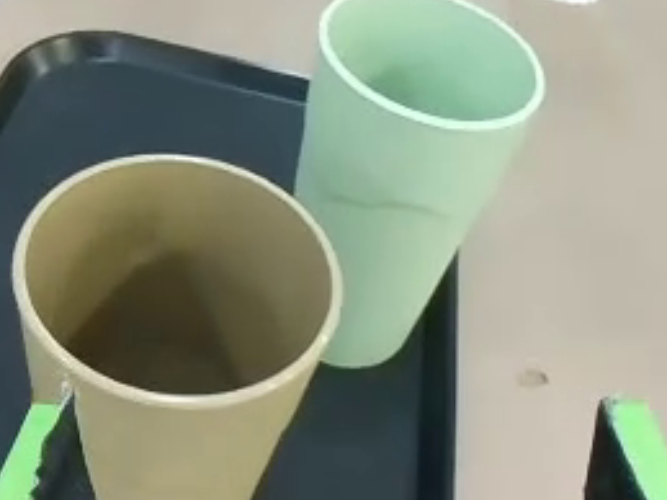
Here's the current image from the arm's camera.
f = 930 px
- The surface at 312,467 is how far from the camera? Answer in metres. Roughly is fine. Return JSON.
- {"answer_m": 0.39}
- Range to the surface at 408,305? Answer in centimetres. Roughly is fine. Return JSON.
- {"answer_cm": 40}
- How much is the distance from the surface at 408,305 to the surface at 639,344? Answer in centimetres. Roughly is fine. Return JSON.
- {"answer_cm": 16}
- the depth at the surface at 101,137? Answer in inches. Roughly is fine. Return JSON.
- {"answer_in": 20}
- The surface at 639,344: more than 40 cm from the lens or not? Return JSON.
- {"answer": true}
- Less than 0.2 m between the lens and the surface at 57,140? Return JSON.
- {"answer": false}
